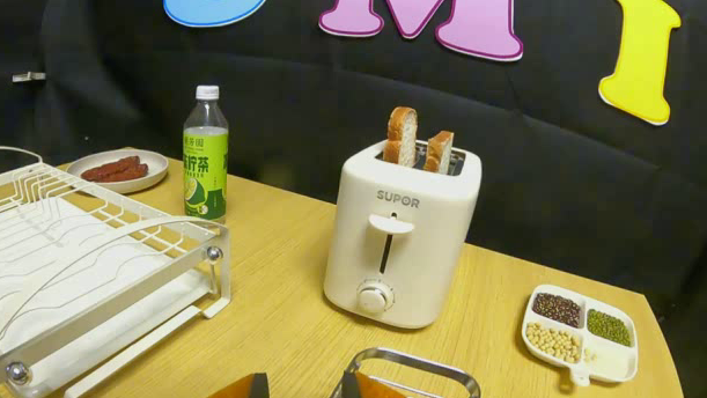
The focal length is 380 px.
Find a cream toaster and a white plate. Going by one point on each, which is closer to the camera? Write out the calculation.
Cream toaster: at (406, 206), depth ≈ 28.9 cm
White plate: at (154, 160), depth ≈ 67.6 cm
Comparison: 28.9 < 67.6
Closer: cream toaster
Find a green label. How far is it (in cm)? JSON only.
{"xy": [205, 148], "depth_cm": 44.1}
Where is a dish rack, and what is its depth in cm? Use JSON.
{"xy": [72, 272], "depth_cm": 35.5}
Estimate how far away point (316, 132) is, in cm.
63.7
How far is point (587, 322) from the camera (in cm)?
32.2
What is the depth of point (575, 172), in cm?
51.1
